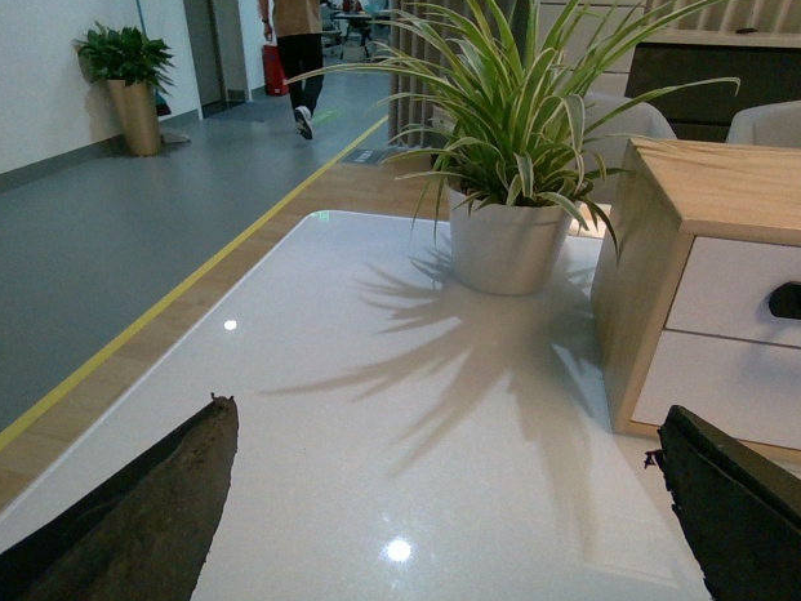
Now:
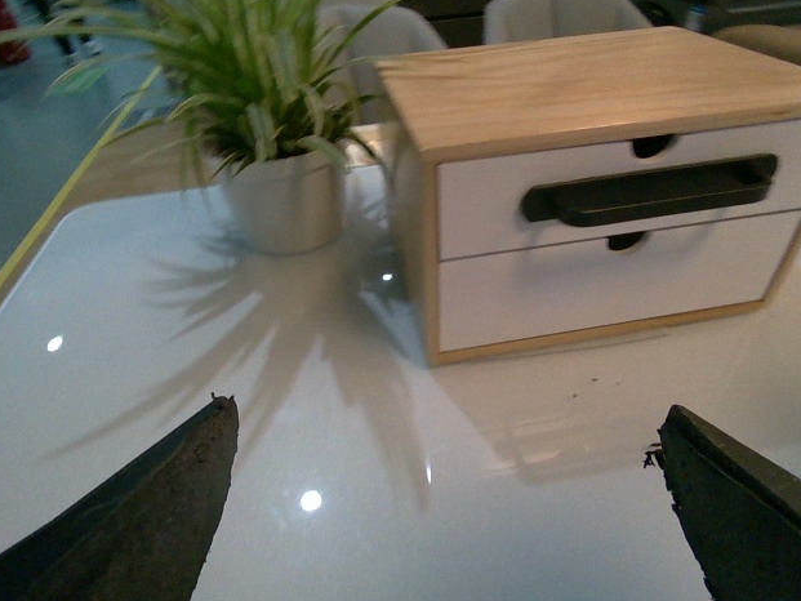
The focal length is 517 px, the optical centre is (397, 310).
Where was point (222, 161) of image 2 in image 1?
[465, 197]
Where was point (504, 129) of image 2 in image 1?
[774, 219]
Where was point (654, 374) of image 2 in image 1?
out of view
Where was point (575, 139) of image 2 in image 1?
out of view
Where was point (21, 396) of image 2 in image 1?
[253, 341]
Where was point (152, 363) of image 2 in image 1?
[358, 348]
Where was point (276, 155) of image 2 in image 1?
[514, 202]
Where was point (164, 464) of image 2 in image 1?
on the gripper
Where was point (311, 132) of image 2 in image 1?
[552, 189]
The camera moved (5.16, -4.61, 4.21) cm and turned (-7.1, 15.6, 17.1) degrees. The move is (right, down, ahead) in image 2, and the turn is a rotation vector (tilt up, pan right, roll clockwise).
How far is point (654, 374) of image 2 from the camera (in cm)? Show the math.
Same point in image 1: out of view, so can't triangulate
Depth ≈ 45.6 cm
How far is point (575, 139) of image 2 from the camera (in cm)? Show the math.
Same point in image 1: out of view, so can't triangulate
Depth ≈ 35.8 cm
